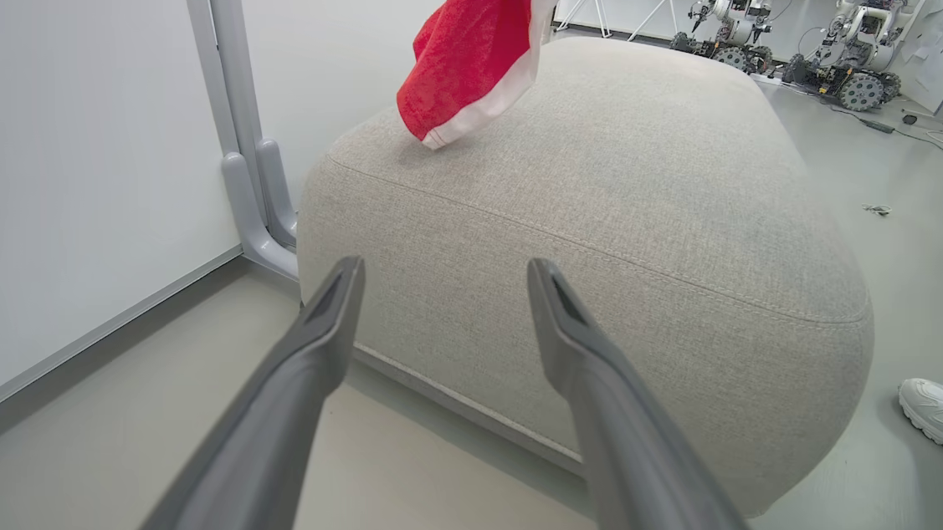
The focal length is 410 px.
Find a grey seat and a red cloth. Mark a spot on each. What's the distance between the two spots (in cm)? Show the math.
Grey seat: pixel (606, 183), depth: about 37.4 cm
Red cloth: pixel (479, 34), depth: about 34.9 cm
Gap in the image plane: about 17.2 cm
Depth gap = 37.4 - 34.9 = 2.5 cm
Straight-line distance = sqrt(gap in the image plane^2 + depth gap^2) = sqrt(17.2^2 + 2.5^2) = 17.4 cm
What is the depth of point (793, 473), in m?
0.320
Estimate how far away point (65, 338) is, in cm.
53.0
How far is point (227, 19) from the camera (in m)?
0.563
